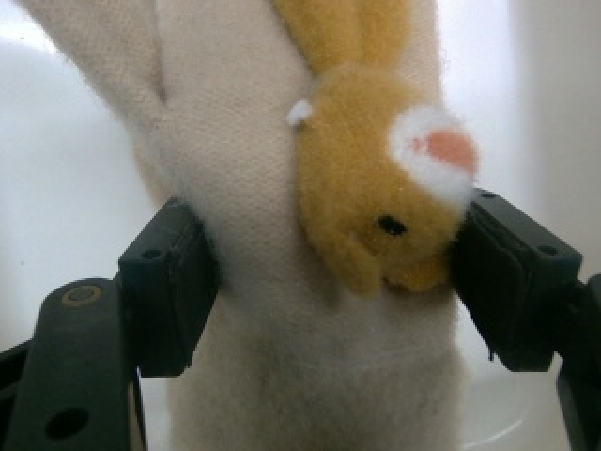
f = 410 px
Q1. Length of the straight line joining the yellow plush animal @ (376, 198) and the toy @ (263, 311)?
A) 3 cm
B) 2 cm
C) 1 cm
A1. A)

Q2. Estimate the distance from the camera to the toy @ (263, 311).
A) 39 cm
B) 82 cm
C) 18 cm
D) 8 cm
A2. D)

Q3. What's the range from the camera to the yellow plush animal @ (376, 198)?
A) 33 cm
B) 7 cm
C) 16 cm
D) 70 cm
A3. B)

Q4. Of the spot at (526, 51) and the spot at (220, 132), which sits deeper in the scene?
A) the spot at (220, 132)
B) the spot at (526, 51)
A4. B)

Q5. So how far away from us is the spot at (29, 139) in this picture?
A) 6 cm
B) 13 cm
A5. B)

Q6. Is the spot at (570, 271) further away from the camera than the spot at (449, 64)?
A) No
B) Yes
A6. A)

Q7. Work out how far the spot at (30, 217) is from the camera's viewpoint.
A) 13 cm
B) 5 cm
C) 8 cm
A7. A)

